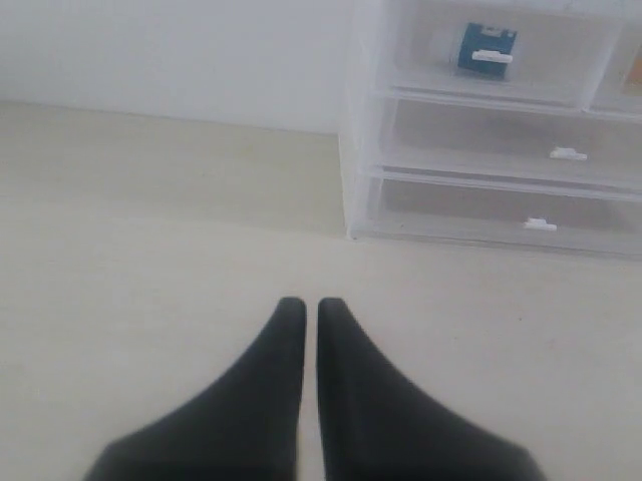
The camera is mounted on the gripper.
Question: What is the direct line distance between the spot at column 540, row 142 and the point at pixel column 485, row 44, in millimetres? Roughly is fine.
Answer: approximately 100 mm

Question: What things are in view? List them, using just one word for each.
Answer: Drawers, handles, surface, wall, gripper

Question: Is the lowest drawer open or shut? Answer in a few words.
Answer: It is shut

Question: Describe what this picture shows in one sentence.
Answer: Dark gripper fingers point over a pale, bare surface toward a white unit with stacked drawers, with a blue object and part of an orange one visible at the upper right.

